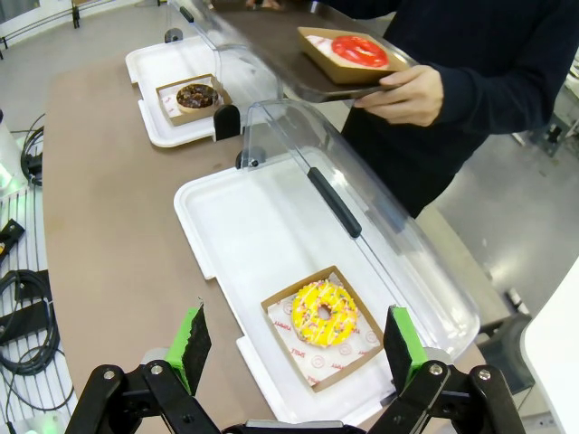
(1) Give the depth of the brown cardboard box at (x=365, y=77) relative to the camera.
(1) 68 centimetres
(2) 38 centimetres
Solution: 2
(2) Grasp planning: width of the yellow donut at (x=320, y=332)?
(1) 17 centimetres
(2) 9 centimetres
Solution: 2
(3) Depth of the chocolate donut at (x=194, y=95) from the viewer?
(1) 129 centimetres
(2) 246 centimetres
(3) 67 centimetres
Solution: 3
